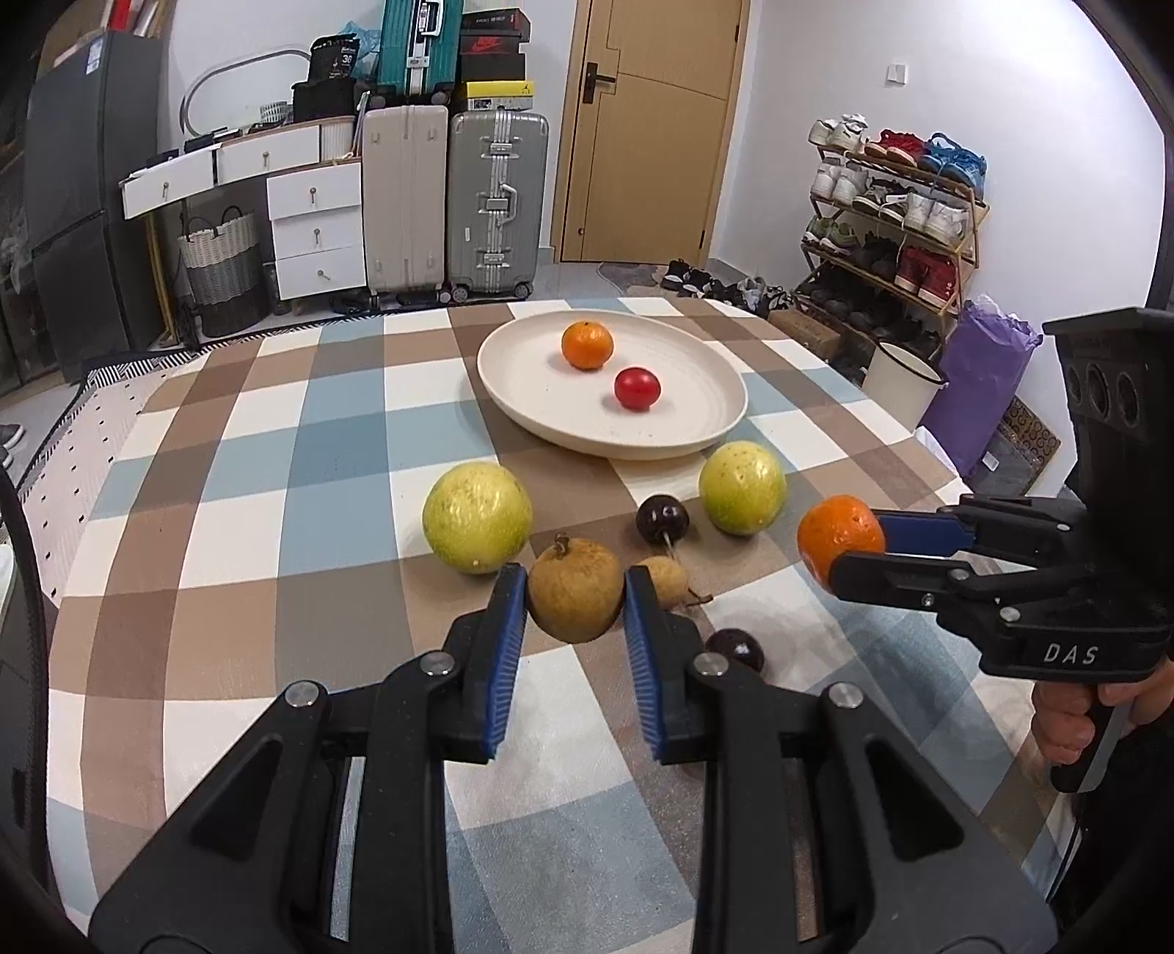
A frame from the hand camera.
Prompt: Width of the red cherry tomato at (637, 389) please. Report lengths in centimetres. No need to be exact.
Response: 3 centimetres

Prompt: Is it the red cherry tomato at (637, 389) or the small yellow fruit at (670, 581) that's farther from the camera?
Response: the red cherry tomato

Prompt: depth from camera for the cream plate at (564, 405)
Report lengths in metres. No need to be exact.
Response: 0.31 metres

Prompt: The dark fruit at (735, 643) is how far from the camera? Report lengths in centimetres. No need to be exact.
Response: 16 centimetres

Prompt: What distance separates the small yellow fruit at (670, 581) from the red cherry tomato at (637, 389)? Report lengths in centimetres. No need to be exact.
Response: 16 centimetres

